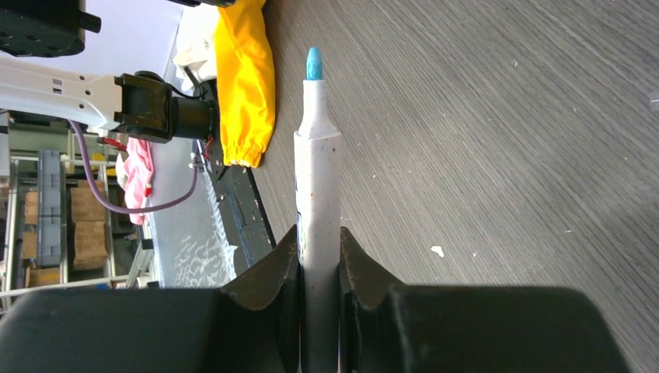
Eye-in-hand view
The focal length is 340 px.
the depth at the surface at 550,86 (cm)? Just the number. 18.9
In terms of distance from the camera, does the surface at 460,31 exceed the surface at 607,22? Yes
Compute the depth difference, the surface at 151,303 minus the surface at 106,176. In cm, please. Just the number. -397.8
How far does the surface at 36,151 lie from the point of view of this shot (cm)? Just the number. 366.1
